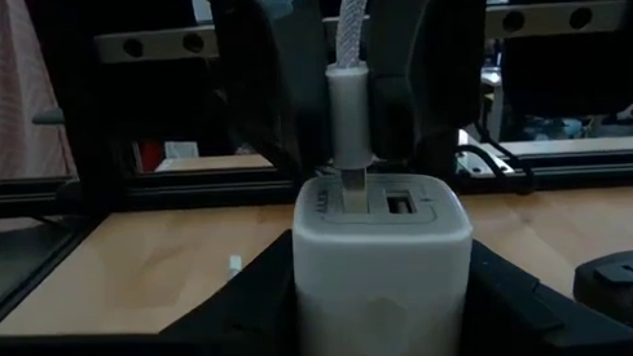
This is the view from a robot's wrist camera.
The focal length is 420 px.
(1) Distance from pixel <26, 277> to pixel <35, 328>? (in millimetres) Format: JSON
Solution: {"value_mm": 77}
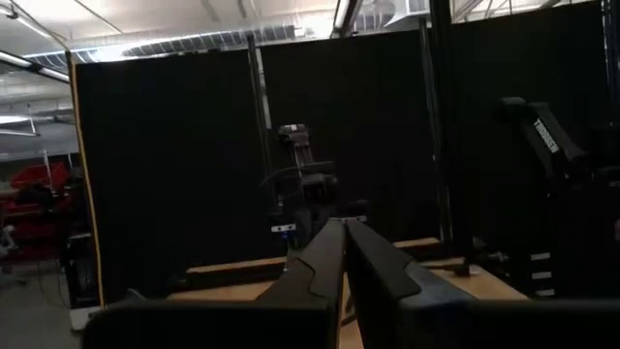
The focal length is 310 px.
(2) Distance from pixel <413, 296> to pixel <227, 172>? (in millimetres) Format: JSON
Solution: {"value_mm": 1261}
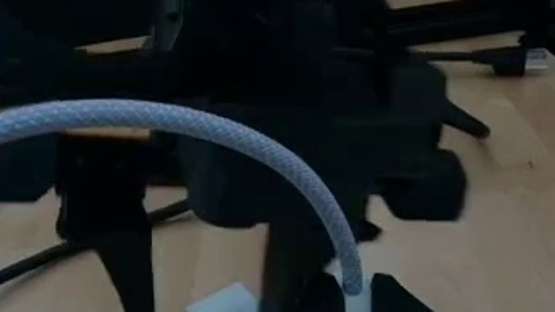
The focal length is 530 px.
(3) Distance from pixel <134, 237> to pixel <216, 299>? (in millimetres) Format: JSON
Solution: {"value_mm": 105}
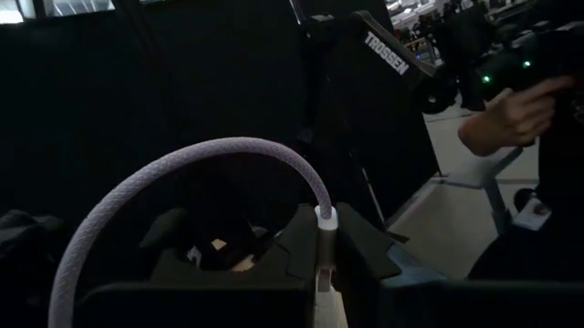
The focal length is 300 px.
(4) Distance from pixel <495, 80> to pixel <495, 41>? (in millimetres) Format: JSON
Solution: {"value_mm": 59}
